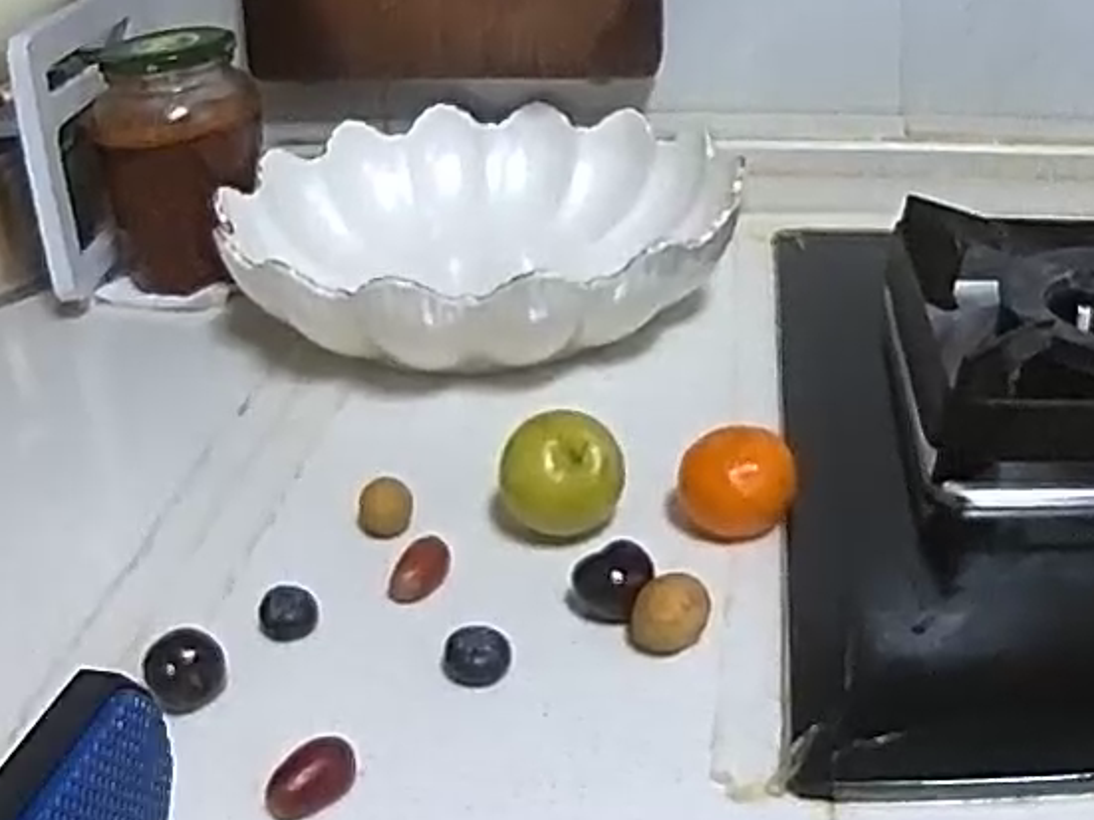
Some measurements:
(1) If x runs from the photo's left edge rightward, is the green apple's x minus the jar's x negative?
Options: no | yes
Solution: no
(2) If the hand sits mid-frame, which side of it, left or right, has more room to spare because of the jar?
Options: left | right
Solution: right
